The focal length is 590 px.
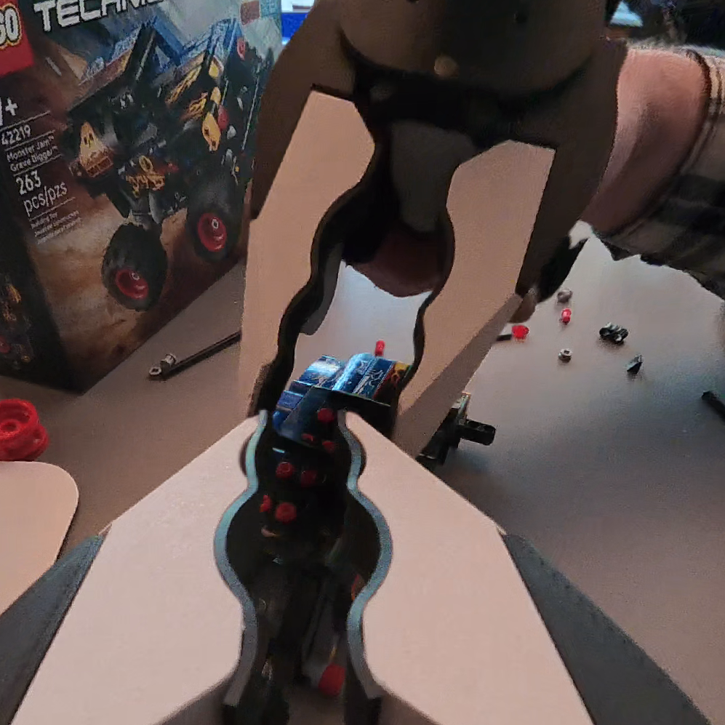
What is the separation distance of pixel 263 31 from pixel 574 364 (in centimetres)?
29.5

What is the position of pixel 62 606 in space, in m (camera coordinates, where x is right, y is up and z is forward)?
(-0.042, -0.034, 0.072)

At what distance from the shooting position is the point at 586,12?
0.184 m

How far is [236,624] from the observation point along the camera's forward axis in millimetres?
72

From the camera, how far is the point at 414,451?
0.167 m

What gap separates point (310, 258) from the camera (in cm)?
17.5

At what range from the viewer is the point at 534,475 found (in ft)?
1.004

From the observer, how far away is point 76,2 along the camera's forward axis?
0.285 m

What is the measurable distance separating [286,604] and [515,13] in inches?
6.81

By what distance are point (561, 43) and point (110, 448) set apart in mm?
255

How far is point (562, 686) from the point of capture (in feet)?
0.218

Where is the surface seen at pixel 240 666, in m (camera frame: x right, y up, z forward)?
(-0.015, -0.038, 0.065)

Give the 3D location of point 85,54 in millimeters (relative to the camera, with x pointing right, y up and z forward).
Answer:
(-131, 138, 295)

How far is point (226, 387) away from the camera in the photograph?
13.68 inches

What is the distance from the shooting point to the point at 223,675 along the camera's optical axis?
64mm
